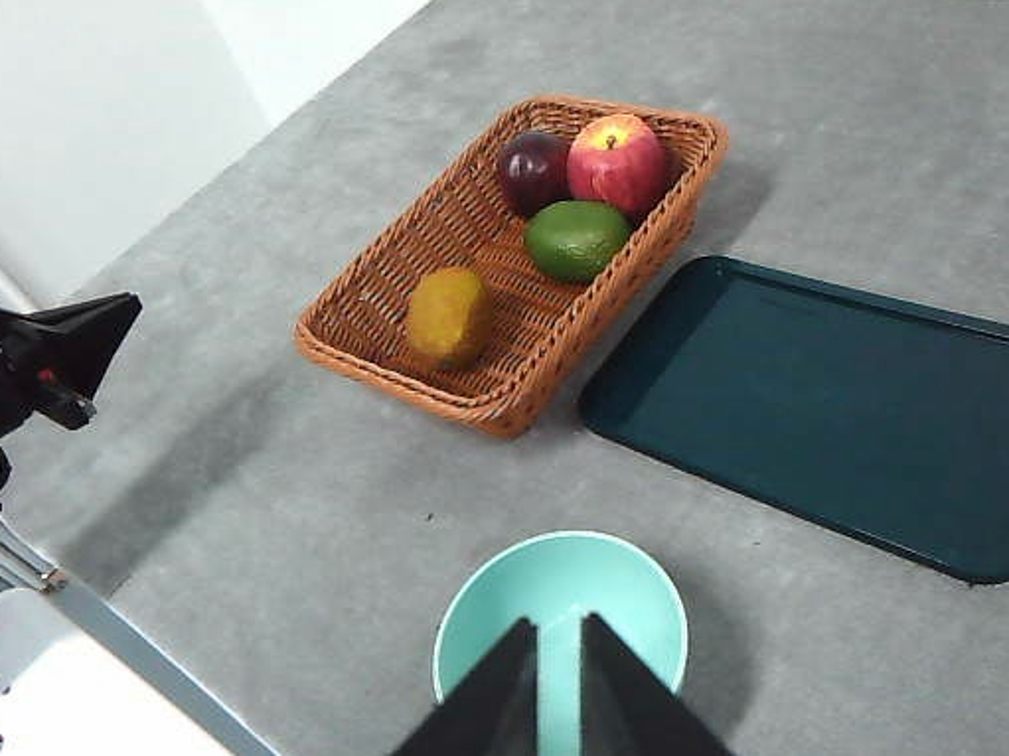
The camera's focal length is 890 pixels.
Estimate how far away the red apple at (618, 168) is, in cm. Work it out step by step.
Actual span ≈ 6.4 cm
Edge pixels: (604, 203), (639, 119)
Span in the image = √((639 - 604)² + (203 - 119)²) = 91 px
Depth = focal length × actual span / span in the image = 890 × 6.4 / 91 = 62.6 cm
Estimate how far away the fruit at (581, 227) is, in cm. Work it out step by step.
Actual span ≈ 6.0 cm
Edge pixels: (542, 271), (603, 204)
Span in the image = √((603 - 542)² + (271 - 204)²) = 91 px
Depth = focal length × actual span / span in the image = 890 × 6.0 / 91 = 58.7 cm
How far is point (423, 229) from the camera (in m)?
0.645
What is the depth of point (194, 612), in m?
0.543
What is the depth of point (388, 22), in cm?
115.6
